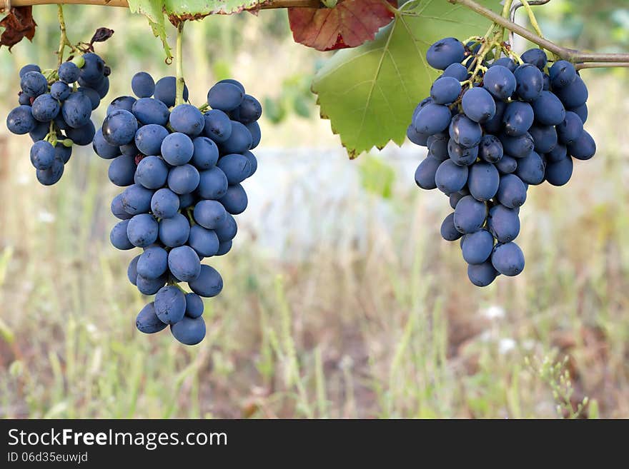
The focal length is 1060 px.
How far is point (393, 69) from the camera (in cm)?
87.8
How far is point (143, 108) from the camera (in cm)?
71.1
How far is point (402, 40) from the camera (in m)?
0.867
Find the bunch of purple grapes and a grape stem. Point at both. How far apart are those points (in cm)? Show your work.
Bunch of purple grapes: pixel (177, 192), depth ≈ 69.5 cm
Grape stem: pixel (179, 66), depth ≈ 71.0 cm
Offset in the image plane ≈ 8.5 cm
Depth offset = 71.0 − 69.5 = 1.5 cm
Distance = √(offset in the image plane² + depth offset²) = √(8.5² + 1.5²) = 8.6 cm
